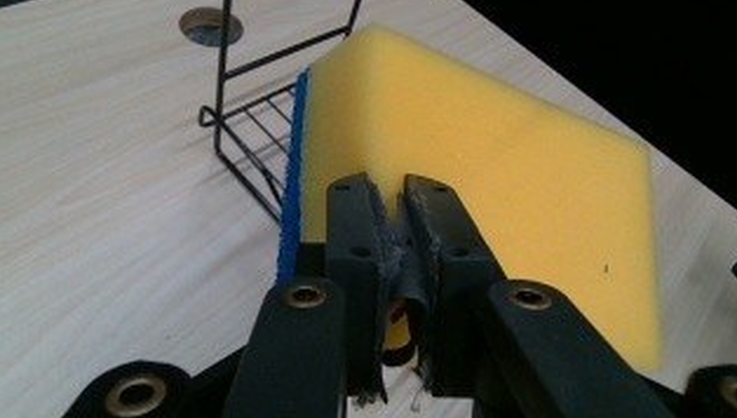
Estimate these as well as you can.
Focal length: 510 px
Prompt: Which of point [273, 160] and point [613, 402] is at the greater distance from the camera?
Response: That would be point [273, 160].

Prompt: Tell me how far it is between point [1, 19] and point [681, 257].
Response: It's about 52.8 cm.

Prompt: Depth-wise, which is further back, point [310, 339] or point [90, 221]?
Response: point [90, 221]

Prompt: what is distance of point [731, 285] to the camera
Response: I'd say 39.8 cm.

